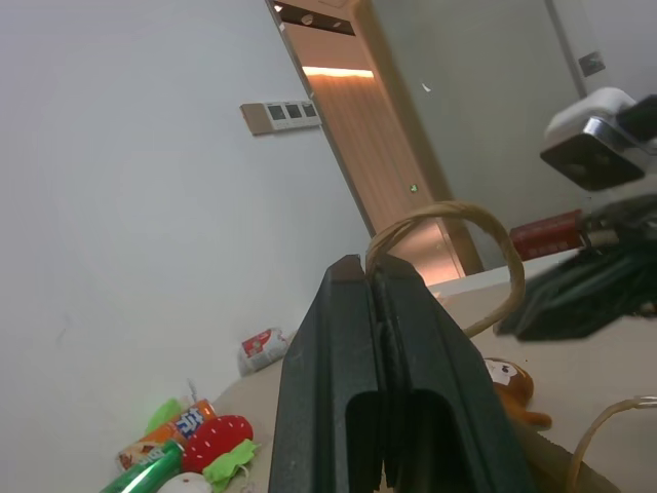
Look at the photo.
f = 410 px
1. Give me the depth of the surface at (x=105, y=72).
Approximately 0.820m.
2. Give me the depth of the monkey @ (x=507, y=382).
Approximately 0.375m.
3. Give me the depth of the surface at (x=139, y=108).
Approximately 0.845m.
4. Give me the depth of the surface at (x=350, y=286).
Approximately 0.077m.
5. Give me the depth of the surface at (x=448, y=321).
Approximately 0.071m.
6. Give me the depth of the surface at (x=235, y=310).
Approximately 0.873m.
